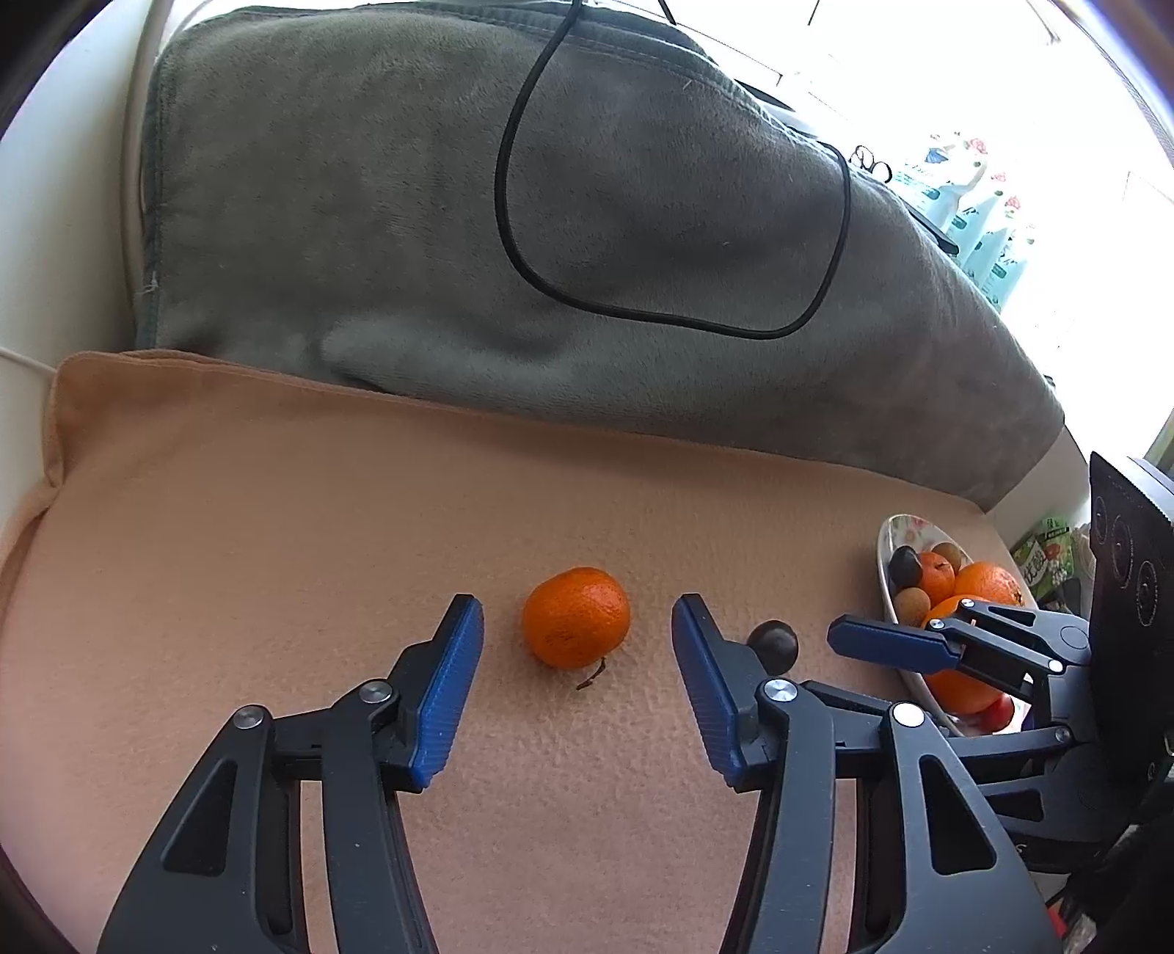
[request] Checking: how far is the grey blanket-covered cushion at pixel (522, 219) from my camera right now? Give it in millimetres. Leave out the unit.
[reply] 152
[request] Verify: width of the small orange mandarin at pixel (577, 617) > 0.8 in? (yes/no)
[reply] yes
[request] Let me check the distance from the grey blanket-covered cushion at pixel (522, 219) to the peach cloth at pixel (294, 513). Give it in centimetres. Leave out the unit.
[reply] 14.6
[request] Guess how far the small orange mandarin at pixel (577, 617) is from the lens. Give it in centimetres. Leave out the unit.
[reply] 13.8
